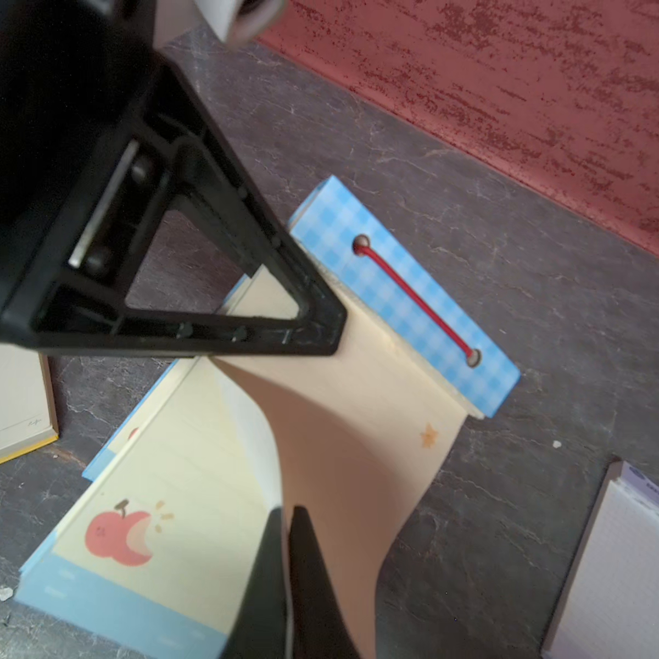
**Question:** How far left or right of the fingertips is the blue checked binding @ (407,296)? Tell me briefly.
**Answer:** Close to 3.7 cm to the right.

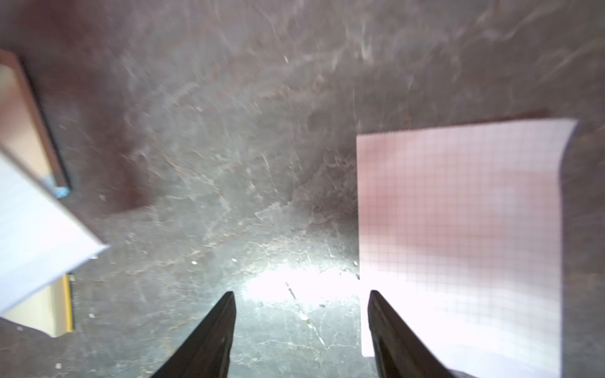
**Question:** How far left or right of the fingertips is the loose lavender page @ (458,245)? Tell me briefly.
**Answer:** Close to 8.4 cm to the right.

